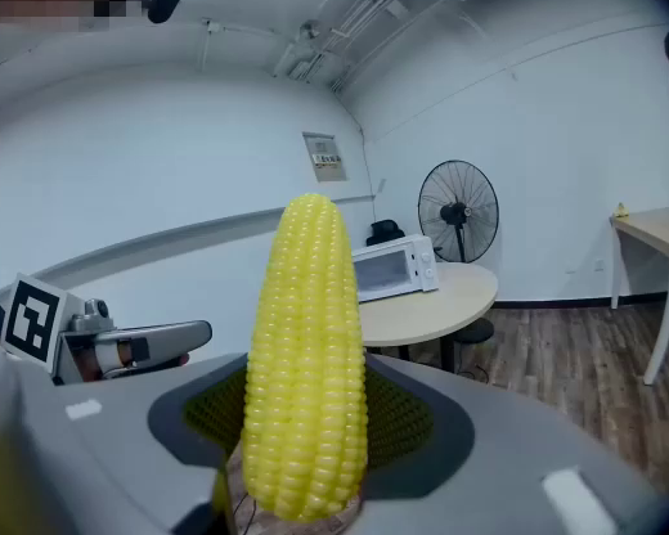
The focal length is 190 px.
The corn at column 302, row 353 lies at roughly 0.08 m from the camera.
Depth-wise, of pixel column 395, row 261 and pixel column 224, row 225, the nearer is pixel column 395, row 261.
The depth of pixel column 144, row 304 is 0.94 m.
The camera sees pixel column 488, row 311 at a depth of 1.67 m.
